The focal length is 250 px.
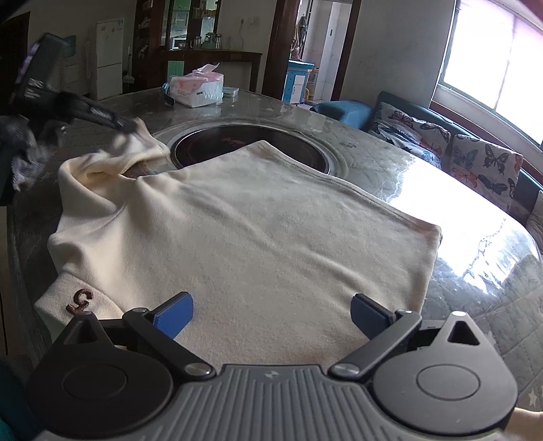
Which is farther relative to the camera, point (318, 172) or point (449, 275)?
point (318, 172)

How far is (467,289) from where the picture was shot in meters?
0.205

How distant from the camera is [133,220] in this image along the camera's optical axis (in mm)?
193

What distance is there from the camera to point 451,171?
143.3cm

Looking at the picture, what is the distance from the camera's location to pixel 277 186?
282 mm

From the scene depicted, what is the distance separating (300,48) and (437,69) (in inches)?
106.23

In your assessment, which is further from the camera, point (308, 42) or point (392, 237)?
point (308, 42)

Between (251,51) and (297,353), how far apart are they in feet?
9.315

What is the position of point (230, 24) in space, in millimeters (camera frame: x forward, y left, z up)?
(2040, 461, 2355)

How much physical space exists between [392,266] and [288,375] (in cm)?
18.4

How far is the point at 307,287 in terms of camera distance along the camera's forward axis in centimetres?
17.9

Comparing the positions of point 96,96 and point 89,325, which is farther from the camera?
point 96,96

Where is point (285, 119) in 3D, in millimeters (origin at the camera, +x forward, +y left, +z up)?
(504, -31, 251)

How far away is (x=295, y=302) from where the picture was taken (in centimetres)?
16.8

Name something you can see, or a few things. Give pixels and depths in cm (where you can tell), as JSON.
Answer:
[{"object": "pink-and-white tissue pack", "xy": [199, 88], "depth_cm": 47.8}, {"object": "round table", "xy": [373, 146], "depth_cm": 48.1}, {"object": "small tray", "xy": [231, 92], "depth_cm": 61.2}, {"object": "central metal hotplate", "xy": [244, 142]}, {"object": "sleeve", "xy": [136, 146]}, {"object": "white fridge", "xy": [109, 58], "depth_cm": 243.1}]

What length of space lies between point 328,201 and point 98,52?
13.565 feet

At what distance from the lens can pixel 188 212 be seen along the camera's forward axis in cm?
22.1

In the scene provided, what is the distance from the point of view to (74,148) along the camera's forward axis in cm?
30.7
